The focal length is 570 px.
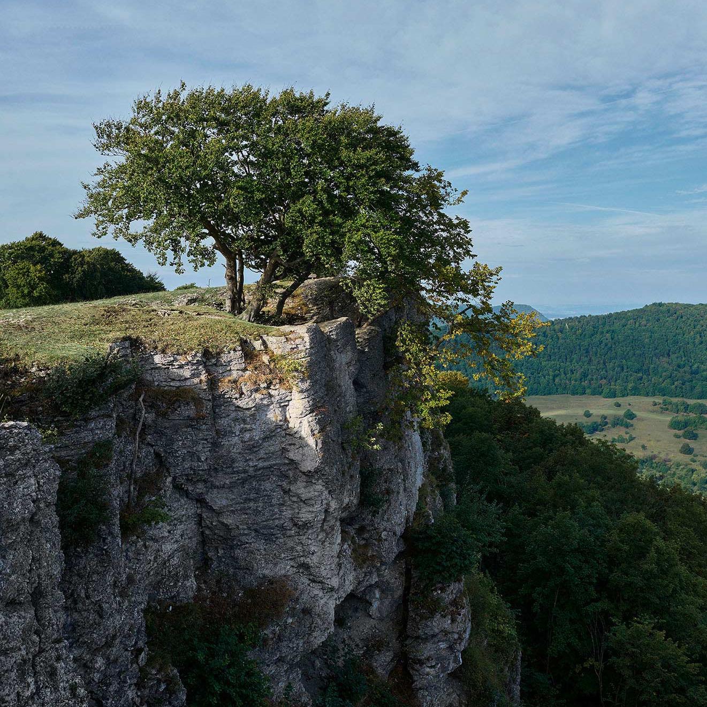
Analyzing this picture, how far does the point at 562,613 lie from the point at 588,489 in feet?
45.5

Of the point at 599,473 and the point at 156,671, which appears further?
the point at 599,473

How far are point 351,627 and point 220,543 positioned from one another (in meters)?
8.90

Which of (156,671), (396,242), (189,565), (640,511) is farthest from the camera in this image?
(640,511)

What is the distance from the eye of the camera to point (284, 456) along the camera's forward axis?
722 inches

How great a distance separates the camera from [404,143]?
82.8ft

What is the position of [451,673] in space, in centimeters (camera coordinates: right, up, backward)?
(467, -1528, -2709)

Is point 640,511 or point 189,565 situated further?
point 640,511

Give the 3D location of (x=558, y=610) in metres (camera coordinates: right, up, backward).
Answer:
(13.25, -16.64, -36.69)

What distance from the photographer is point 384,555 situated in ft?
80.1

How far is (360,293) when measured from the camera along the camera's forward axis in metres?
22.4

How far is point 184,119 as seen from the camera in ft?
72.9

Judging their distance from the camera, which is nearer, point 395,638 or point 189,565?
point 189,565

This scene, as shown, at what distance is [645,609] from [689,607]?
2.54 m

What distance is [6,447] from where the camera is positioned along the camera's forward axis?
10602 mm

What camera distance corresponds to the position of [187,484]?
17.6m

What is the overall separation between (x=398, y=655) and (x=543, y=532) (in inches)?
678

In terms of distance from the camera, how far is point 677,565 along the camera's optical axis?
35625 millimetres

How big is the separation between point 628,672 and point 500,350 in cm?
2153

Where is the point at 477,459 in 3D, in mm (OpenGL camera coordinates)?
(10513, -8973, -48062)

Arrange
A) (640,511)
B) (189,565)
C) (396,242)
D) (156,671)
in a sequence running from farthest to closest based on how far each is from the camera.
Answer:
(640,511), (396,242), (189,565), (156,671)

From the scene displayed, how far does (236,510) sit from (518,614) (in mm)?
28850

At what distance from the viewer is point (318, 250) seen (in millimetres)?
21844
